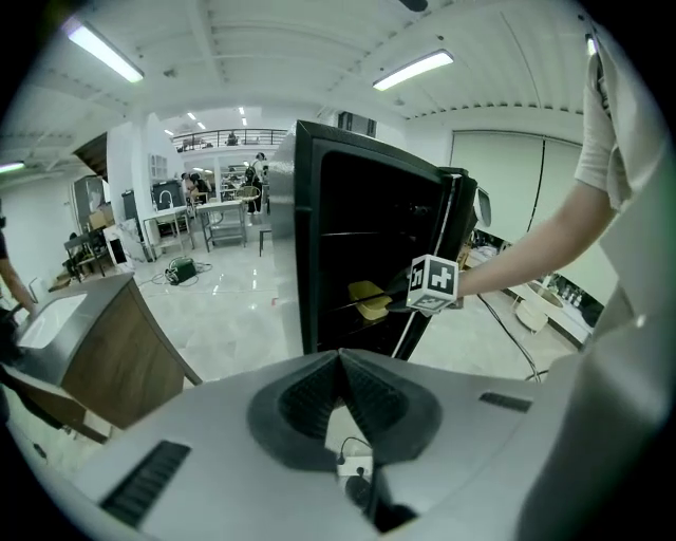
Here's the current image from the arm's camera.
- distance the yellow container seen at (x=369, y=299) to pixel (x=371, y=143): 43.0 centimetres.
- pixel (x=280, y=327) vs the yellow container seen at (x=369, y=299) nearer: The yellow container seen at (x=369, y=299).
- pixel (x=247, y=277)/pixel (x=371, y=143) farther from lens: Pixel (x=247, y=277).
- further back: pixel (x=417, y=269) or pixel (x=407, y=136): Pixel (x=407, y=136).
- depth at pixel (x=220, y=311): 124.4 centimetres.
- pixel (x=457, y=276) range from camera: 23.7 centimetres.
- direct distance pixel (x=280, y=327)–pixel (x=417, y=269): 116.4 centimetres.
